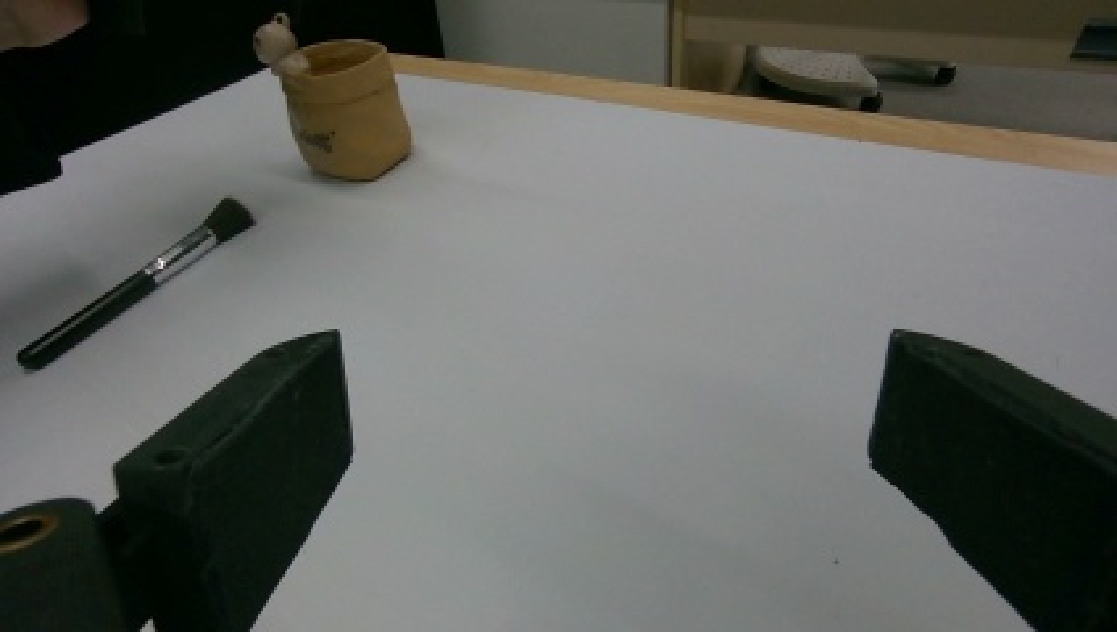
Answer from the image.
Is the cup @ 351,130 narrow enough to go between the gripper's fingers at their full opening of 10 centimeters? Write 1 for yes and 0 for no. 1
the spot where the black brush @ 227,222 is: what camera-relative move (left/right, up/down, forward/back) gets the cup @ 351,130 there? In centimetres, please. Left by 7.4 centimeters / down by 6.5 centimeters / back by 1.7 centimeters
